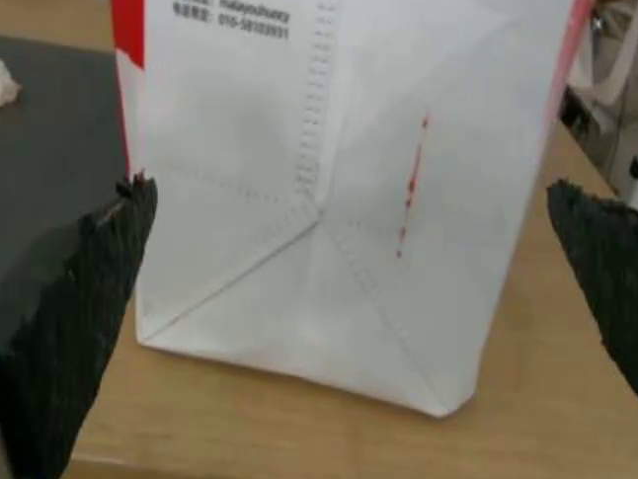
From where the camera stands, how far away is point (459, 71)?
0.689 feet

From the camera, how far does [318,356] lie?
278mm

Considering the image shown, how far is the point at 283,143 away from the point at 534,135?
0.386 feet

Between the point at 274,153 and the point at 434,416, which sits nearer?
the point at 274,153

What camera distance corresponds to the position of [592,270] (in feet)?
0.36

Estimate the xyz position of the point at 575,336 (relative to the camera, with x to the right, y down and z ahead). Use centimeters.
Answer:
(18.9, 5.3, 36.2)

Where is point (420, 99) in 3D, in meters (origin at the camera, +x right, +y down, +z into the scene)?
(0.046, -0.048, 0.216)

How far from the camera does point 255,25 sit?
0.22 meters

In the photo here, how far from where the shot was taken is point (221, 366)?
30.2 centimetres

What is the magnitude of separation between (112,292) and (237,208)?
0.490 feet

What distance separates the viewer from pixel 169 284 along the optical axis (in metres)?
0.28

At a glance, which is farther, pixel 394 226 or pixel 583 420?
pixel 583 420

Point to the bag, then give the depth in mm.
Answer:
(354, 98), 222 mm

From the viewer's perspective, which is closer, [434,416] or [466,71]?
[466,71]

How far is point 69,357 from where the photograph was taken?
90 mm

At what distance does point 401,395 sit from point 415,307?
0.05m

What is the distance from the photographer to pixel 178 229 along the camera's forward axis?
0.27 m
